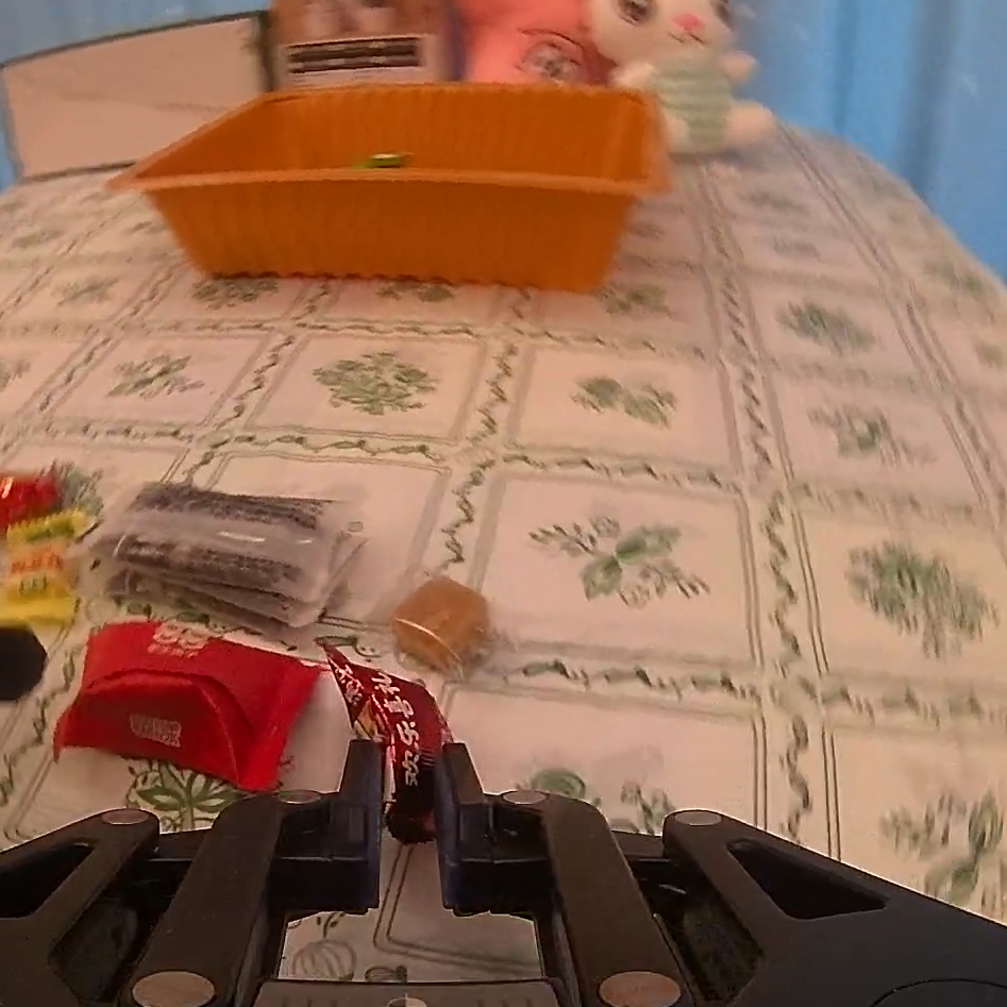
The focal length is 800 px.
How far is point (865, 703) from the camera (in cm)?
19.0
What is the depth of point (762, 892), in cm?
6.8
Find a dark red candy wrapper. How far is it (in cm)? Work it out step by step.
Position in the image: (173, 692)
Endpoints: (173, 764), (202, 631)
Size in the image = √((202 - 173)² + (764 - 631)²) = 136 px
Physical size ≈ 3.4 cm
Distance = focal length × physical size / size in the image = 800 × 3.4 / 136 = 20.0 cm
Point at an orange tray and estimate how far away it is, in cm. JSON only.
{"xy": [516, 188], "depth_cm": 31.3}
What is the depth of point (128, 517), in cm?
23.7
